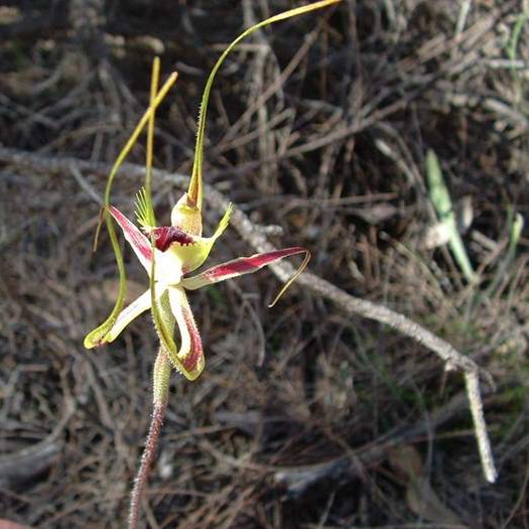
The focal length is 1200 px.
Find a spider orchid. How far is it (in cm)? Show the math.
Location: (177, 278)
Endpoints: (111, 341), (228, 208)
Size in the image = √((228 − 111)² + (341 − 208)²) = 177 px
Real size ≈ 2.7 cm
Distance from the camera = focal length × real size ÷ size in the image = 1200 × 2.7 ÷ 177 = 18.3 cm
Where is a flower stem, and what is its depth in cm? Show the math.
Location: (151, 435)
Endpoints: (131, 528), (163, 349)
Size in the image = √((163 − 131)² + (528 − 349)²) = 182 px
Real size ≈ 2.8 cm
Distance from the camera = focal length × real size ÷ size in the image = 1200 × 2.8 ÷ 182 = 18.5 cm
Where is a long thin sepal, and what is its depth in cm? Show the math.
Location: (114, 242)
Endpoints: (96, 345), (170, 75)
Size in the image = √((170 − 96)² + (345 − 75)²) = 280 px
Real size ≈ 4.2 cm
Distance from the camera = focal length × real size ÷ size in the image = 1200 × 4.2 ÷ 280 = 18.0 cm
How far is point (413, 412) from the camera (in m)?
0.28
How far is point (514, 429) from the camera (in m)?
0.27
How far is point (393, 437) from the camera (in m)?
0.27
